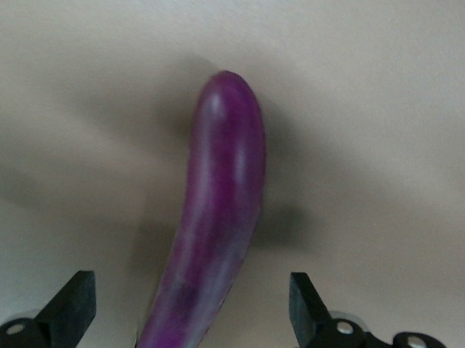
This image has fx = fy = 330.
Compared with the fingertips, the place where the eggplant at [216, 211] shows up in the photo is higher.
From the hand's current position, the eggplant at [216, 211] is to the right.
